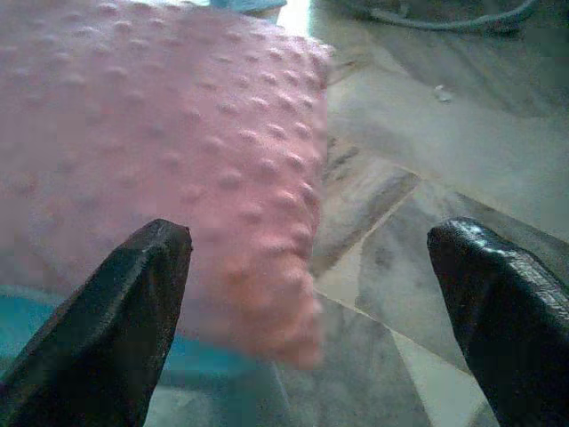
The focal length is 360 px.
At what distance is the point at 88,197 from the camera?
5.66 inches

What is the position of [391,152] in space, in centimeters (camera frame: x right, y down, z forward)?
(21.2, -11.5, 71.3)

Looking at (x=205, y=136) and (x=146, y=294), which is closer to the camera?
(x=146, y=294)

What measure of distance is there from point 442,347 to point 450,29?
88.9cm

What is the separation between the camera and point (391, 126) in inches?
29.86

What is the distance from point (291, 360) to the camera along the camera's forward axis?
0.15m

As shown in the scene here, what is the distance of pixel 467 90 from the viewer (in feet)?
2.74

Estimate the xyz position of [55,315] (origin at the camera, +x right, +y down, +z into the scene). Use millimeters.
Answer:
(-39, 18, 60)

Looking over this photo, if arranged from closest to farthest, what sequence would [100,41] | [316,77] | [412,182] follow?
1. [100,41]
2. [316,77]
3. [412,182]

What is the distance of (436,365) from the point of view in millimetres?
470

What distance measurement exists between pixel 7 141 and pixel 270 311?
13.1 cm

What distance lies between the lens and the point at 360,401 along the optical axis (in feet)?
1.43

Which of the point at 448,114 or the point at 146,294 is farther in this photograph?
the point at 448,114

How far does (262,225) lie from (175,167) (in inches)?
1.79

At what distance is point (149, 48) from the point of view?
19.0cm

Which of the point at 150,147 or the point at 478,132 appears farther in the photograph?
the point at 478,132

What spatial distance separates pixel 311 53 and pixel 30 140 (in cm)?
17.6

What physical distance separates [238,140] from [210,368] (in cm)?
11.2

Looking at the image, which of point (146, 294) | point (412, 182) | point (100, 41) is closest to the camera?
point (146, 294)

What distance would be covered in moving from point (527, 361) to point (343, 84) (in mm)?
831

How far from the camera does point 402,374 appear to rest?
0.46 meters

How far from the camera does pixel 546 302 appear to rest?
0.06m

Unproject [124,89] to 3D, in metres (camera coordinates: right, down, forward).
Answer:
(-0.077, -0.058, 0.171)
